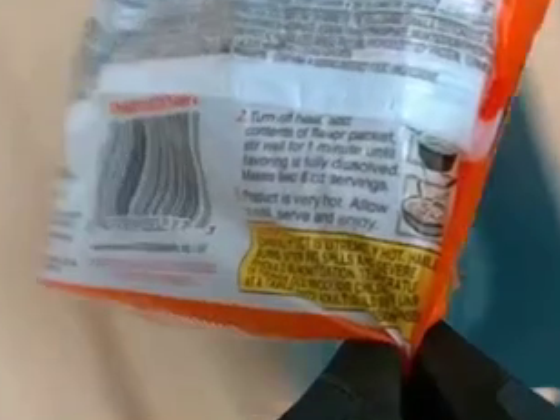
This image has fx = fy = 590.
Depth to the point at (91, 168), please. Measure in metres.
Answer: Depth: 0.114 metres.
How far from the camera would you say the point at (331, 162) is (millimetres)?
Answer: Around 95 millimetres.
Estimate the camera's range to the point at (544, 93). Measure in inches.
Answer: About 16.7 inches from the camera.
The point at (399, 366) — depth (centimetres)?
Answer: The point at (399, 366) sits about 7.7 centimetres away.
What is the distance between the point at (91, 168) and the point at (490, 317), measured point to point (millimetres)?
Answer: 282 millimetres
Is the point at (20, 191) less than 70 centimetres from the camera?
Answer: yes
